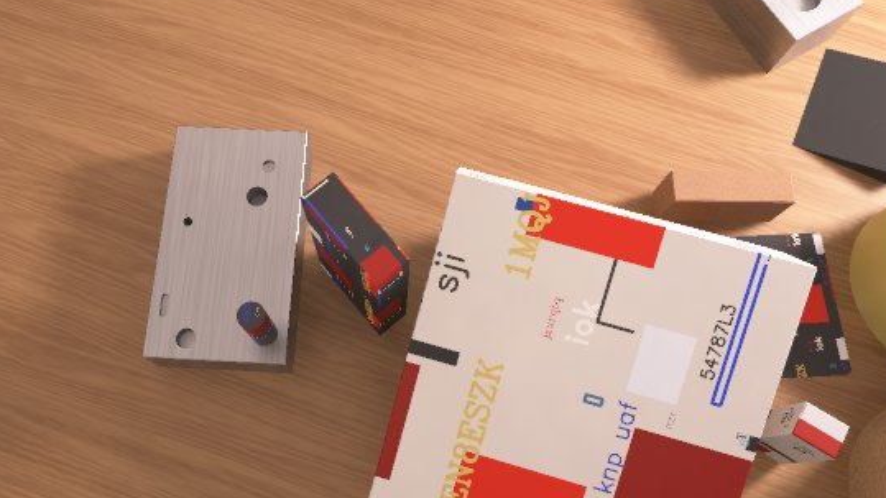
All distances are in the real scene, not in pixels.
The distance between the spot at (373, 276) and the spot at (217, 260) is 12.8 centimetres.
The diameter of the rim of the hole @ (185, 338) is 1.1 centimetres.
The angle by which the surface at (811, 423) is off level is 0°.
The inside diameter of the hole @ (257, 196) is 1.2 centimetres.
